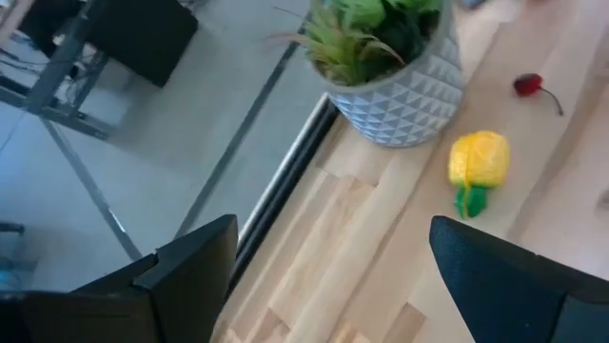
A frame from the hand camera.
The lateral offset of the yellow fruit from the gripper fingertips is 14 centimetres to the right.
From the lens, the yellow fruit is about 27 centimetres away.
